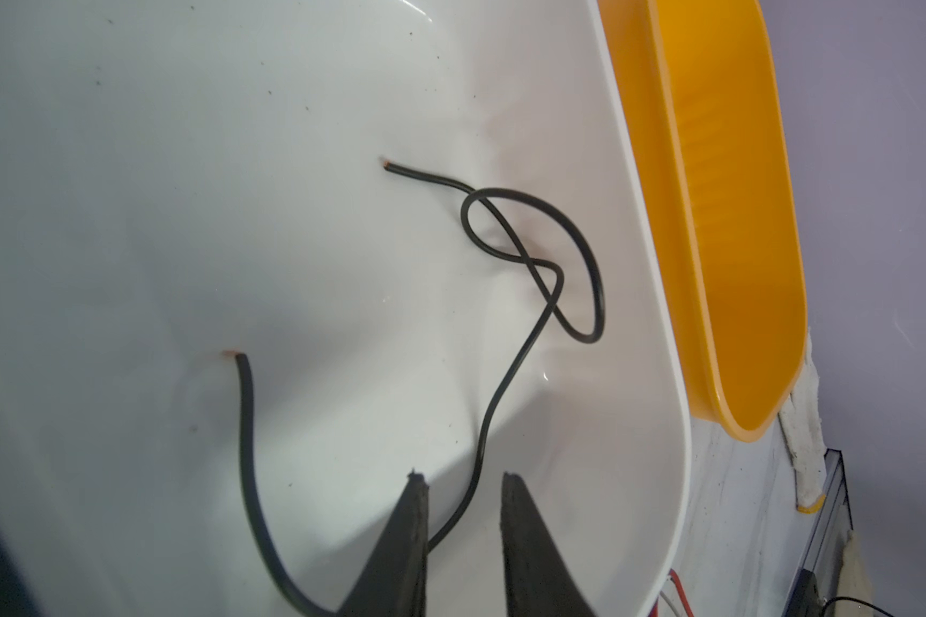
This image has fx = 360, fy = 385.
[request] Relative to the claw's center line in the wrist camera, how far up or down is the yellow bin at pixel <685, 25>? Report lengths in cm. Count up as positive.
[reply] +12.8
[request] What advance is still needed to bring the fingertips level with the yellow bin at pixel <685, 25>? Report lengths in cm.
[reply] 23.1
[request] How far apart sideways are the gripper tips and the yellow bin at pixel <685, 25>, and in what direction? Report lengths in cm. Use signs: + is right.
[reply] +14.9
